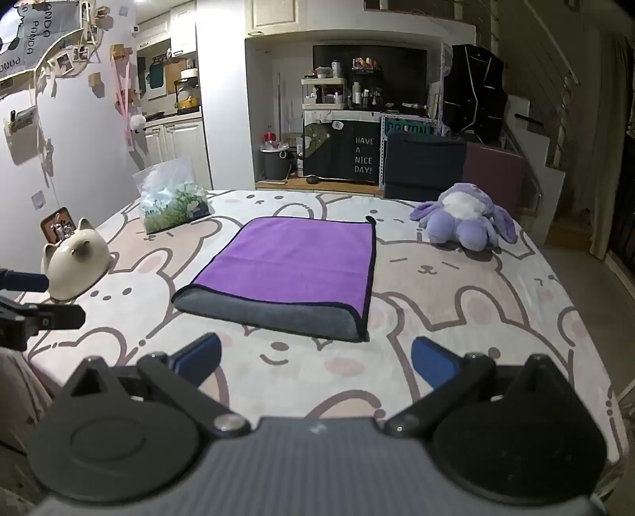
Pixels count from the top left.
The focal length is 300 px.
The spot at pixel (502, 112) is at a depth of 62.0 in.
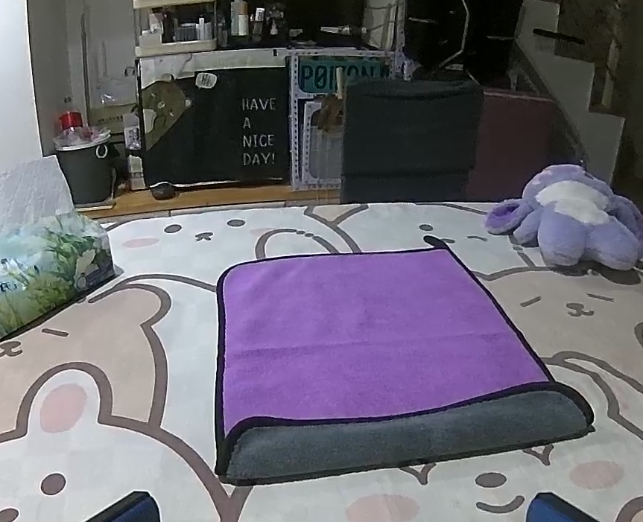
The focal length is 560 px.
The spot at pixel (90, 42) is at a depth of 91.1 in.
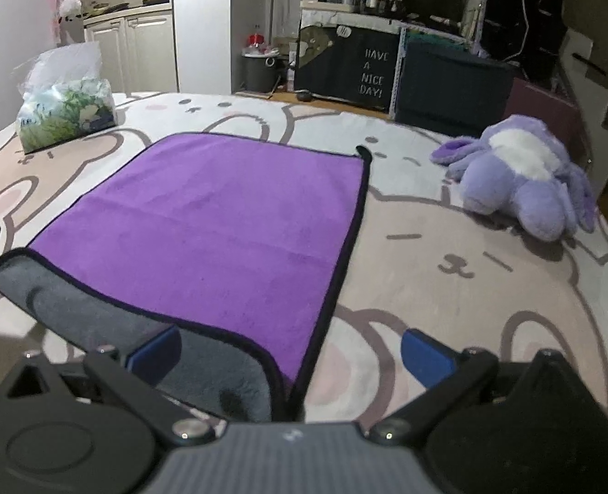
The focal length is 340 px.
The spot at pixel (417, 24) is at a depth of 64.2 in.
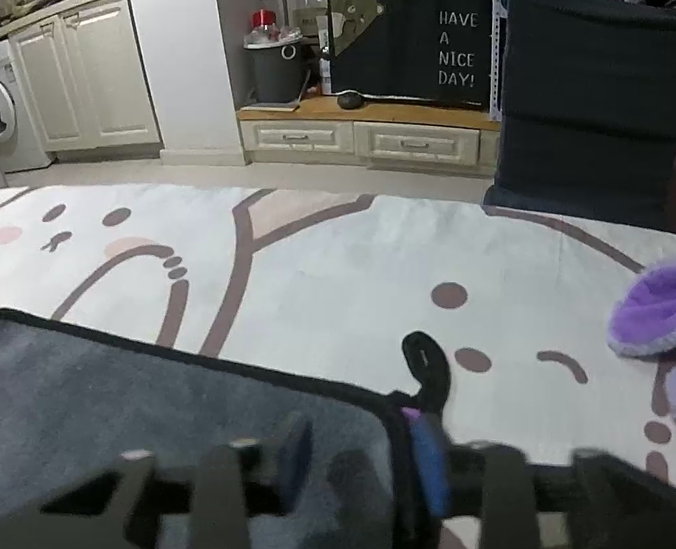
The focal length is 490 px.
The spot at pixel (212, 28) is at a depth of 68.9 in.
